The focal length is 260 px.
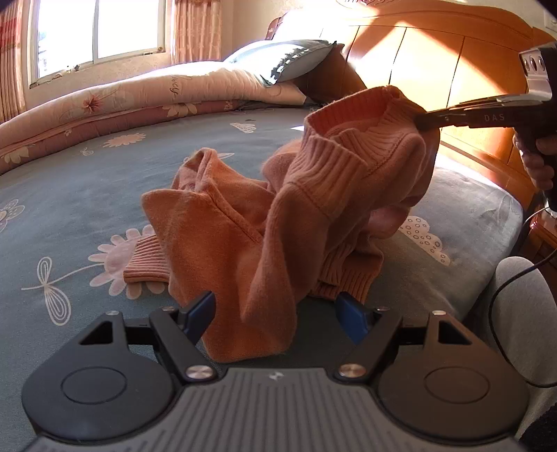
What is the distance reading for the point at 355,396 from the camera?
50 millimetres

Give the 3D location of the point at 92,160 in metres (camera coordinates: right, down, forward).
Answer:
(-0.504, -0.206, 0.561)

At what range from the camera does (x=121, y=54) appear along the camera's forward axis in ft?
5.42

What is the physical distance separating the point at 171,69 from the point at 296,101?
1.903 feet

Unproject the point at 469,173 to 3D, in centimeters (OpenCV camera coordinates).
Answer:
(56.3, -17.9, 58.6)

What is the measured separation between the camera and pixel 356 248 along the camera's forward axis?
0.926 ft

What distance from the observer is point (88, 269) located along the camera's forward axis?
0.865 feet

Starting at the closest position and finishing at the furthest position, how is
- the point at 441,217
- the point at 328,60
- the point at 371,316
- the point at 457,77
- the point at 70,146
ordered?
the point at 371,316
the point at 441,217
the point at 457,77
the point at 70,146
the point at 328,60

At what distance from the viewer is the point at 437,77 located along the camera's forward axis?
63.5 centimetres

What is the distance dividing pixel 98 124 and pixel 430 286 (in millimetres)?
1086

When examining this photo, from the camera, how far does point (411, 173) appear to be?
6.59 inches

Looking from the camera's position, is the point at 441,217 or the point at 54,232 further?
the point at 441,217

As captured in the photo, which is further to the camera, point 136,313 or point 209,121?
point 209,121

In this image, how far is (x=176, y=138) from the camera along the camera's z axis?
2.197 ft

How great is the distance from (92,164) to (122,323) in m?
0.66

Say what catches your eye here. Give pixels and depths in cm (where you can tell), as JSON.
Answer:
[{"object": "cable", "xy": [490, 314]}, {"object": "orange knit sweater", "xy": [279, 208]}, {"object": "wooden headboard", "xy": [435, 69], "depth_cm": 63.1}, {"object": "blue flowered bed sheet", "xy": [70, 180], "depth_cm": 46.3}]

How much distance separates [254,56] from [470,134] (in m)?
1.01

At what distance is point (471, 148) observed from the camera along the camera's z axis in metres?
0.61
